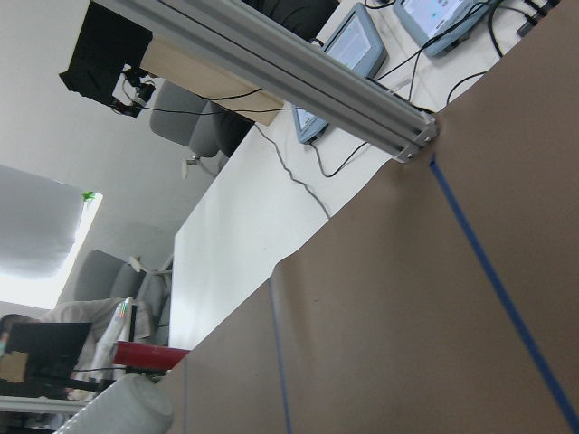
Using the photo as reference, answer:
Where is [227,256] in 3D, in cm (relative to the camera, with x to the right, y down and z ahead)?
(-18.9, 12.2, 125.5)

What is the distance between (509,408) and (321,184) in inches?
24.63

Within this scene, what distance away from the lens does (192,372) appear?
3.240ft

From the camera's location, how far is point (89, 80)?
43.36 inches

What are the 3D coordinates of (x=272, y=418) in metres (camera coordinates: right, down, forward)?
(-0.029, 0.330, 0.680)

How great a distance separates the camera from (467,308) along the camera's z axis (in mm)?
450

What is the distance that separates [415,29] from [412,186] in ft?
1.232

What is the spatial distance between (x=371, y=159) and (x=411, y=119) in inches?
11.76

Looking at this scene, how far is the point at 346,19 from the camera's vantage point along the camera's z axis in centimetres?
99.1

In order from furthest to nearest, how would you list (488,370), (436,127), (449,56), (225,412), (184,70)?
(184,70) > (225,412) > (449,56) > (436,127) > (488,370)

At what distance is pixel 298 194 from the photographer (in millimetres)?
1015

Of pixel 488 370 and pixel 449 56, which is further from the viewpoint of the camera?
pixel 449 56

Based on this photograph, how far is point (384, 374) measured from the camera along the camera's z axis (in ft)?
1.698

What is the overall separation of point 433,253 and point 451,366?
130 millimetres

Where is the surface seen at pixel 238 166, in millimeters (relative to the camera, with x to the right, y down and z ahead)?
(-173, -162, 1383)

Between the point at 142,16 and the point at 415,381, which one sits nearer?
the point at 142,16

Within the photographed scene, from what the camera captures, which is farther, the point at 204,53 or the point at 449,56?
the point at 449,56

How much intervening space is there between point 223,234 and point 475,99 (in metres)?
0.950

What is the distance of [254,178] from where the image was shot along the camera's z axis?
124.9 centimetres

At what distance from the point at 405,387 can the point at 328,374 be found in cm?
14.1

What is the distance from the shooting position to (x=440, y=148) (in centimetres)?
54.2

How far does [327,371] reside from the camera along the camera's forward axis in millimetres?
603

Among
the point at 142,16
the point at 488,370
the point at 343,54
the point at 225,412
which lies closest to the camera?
the point at 142,16
